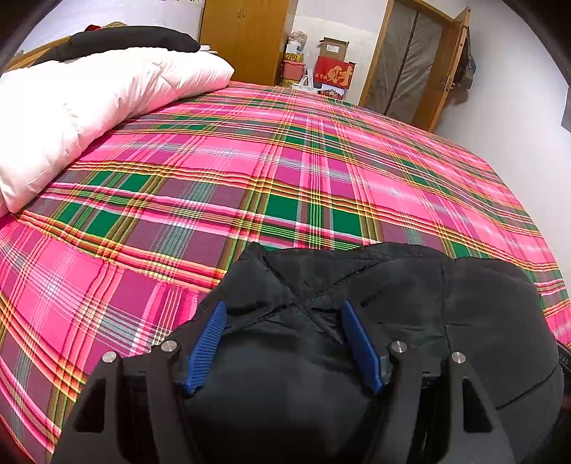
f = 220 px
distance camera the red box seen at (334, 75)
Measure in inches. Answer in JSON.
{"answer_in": 68.0}
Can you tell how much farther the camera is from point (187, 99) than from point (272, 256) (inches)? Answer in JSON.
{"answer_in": 15.3}
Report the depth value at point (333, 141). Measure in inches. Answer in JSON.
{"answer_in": 16.3}
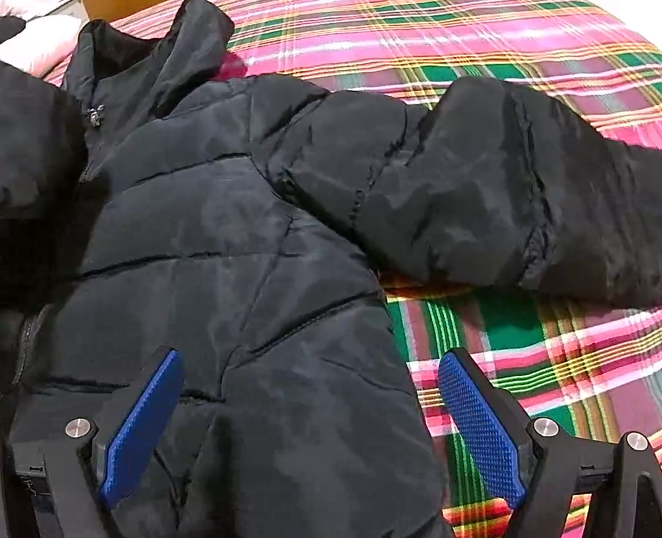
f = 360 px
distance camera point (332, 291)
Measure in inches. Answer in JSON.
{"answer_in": 6.6}
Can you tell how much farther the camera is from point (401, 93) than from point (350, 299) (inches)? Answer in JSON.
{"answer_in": 5.7}
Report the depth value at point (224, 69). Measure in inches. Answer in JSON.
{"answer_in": 15.6}
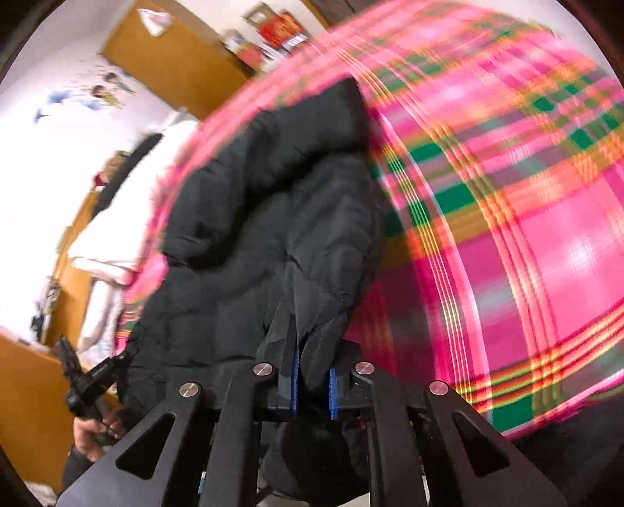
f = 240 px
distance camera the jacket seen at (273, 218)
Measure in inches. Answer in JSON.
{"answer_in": 11.9}
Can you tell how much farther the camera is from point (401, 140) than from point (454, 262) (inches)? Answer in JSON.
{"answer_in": 3.4}
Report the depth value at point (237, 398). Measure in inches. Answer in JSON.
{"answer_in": 2.6}
